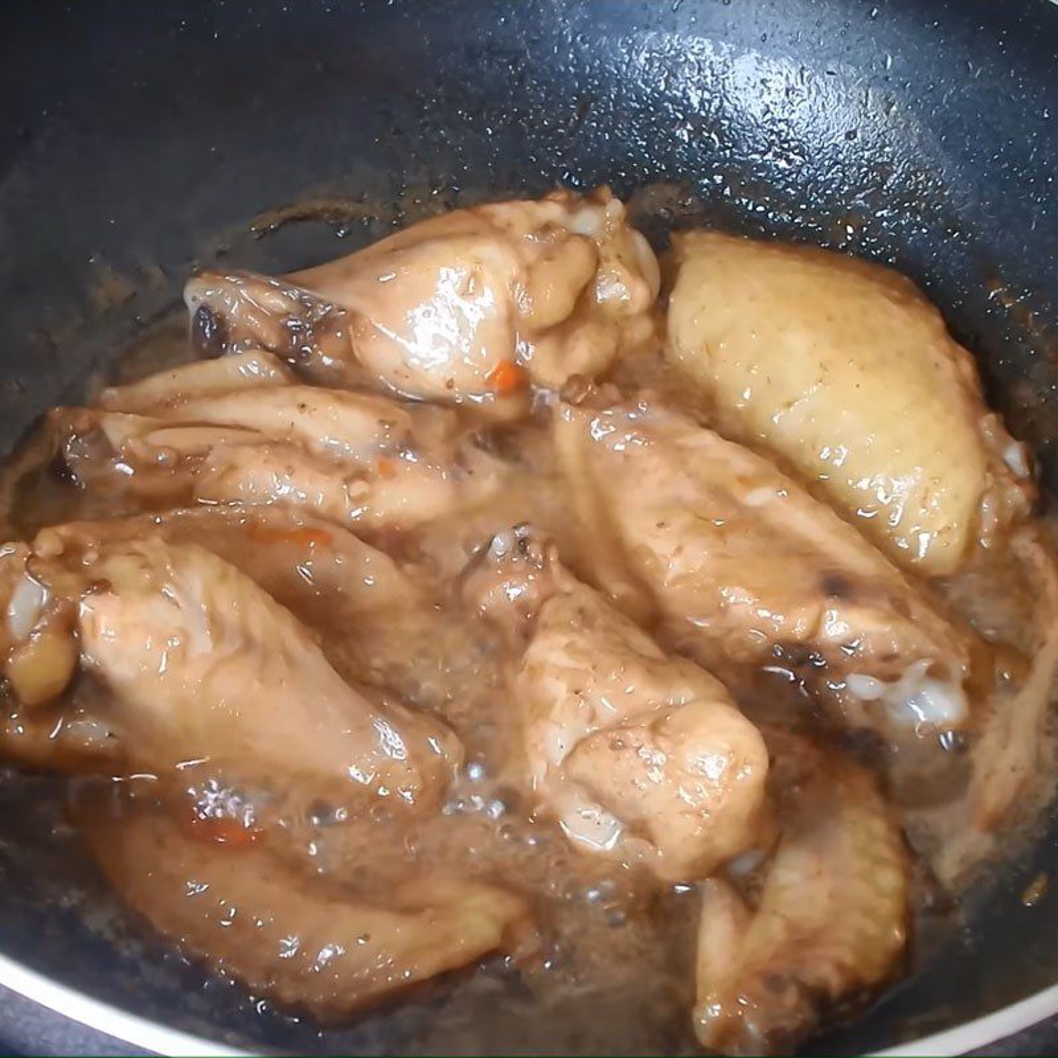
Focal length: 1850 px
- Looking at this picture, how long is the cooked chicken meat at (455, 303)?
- 0.092 meters
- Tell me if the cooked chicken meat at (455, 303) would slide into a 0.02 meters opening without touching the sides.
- no
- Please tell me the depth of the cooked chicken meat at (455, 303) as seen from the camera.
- 0.361 meters
